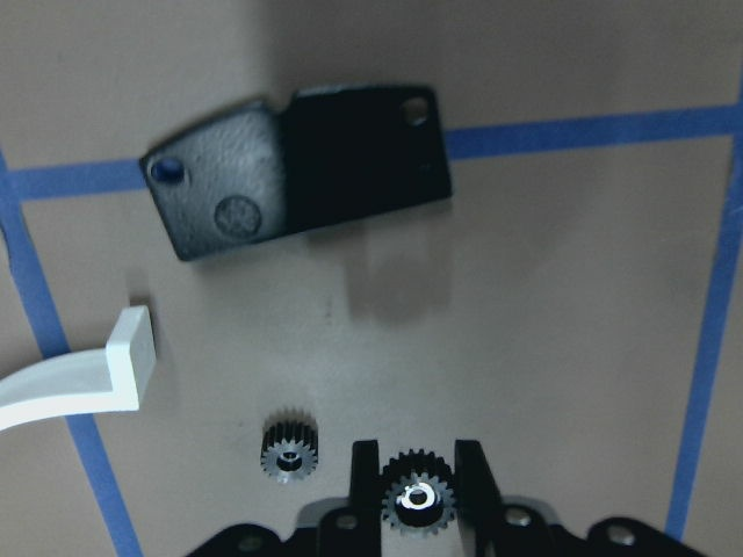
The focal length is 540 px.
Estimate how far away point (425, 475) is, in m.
0.151
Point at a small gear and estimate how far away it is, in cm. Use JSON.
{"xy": [417, 503], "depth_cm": 15.6}
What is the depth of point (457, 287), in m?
0.184
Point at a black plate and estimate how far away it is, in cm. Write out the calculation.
Pixel: (301, 170)
Edge pixels: (153, 197), (441, 127)
Apparent size = sqrt((441 - 153)^2 + (197 - 127)^2) = 296 px
Physical size: about 8.7 cm
Depth = focal length * physical size / apparent size = 540 * 8.7 / 296 = 15.9 cm
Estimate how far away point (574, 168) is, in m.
0.170
